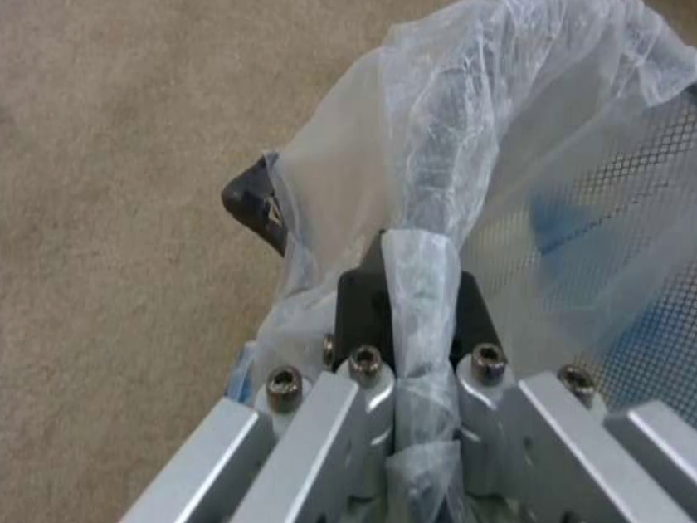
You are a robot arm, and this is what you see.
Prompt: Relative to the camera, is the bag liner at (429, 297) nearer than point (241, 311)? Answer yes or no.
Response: Yes

